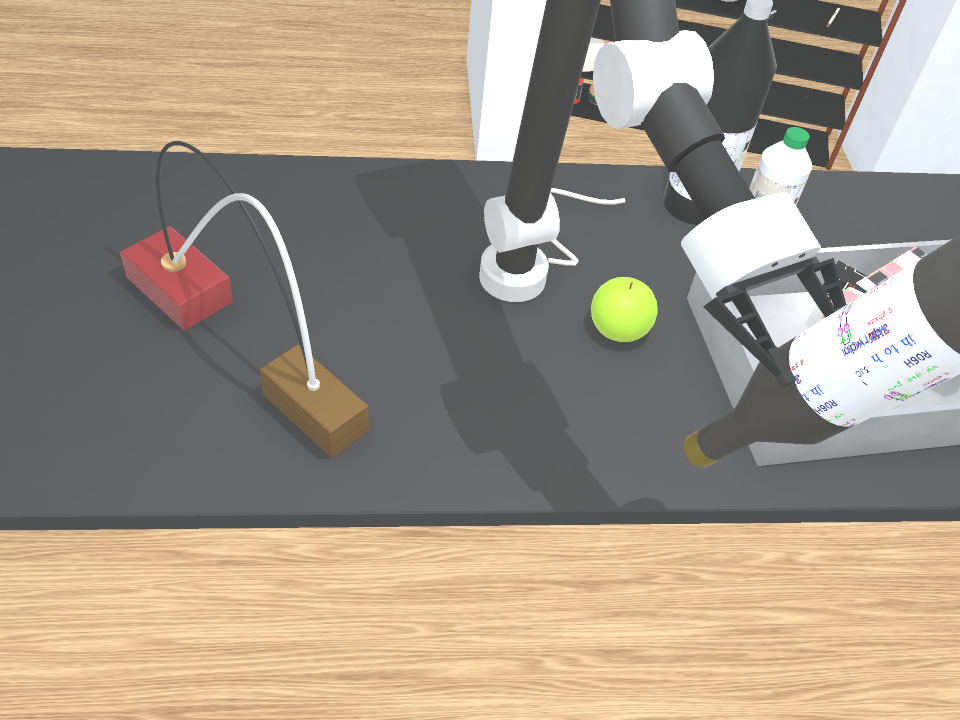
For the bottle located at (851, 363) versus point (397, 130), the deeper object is point (397, 130).
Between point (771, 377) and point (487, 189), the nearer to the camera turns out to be point (771, 377).
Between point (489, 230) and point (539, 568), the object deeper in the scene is point (539, 568).
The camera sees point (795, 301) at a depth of four feet.
